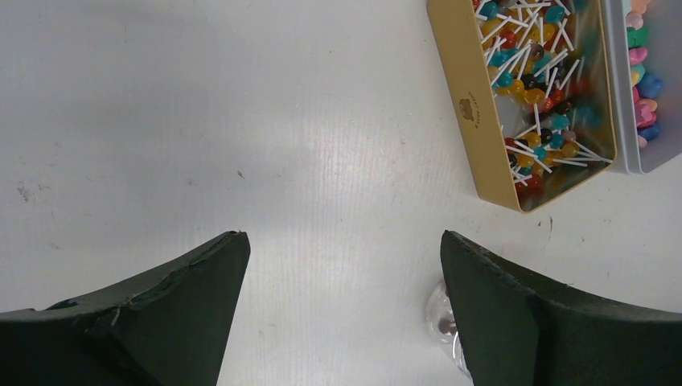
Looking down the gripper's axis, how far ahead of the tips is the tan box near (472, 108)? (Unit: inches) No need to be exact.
about 6 inches
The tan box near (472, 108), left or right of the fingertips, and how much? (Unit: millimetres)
102 millimetres to the right
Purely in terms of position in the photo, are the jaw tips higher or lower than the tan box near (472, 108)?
lower
